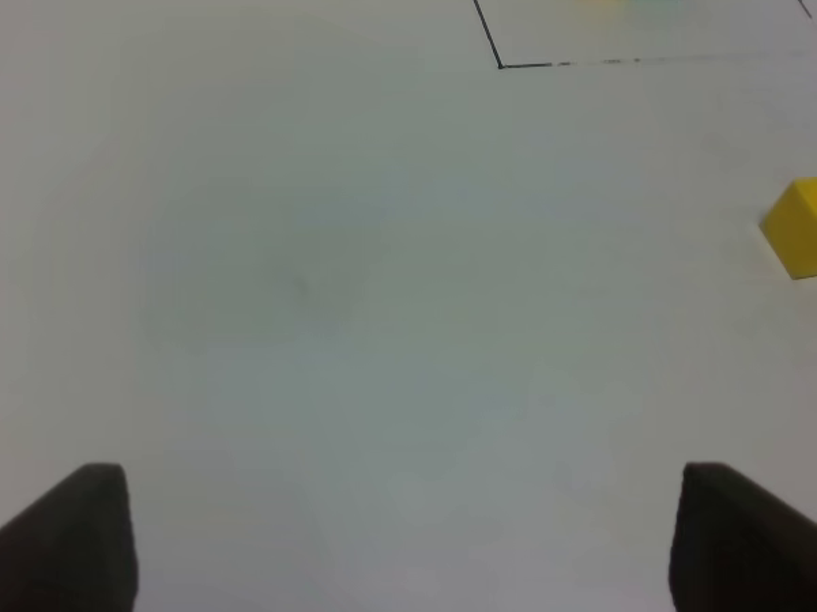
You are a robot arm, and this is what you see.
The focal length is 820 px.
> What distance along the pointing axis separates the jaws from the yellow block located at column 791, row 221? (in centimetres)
31.0 centimetres
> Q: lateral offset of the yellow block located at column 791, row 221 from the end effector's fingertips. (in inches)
right: 8.2 inches
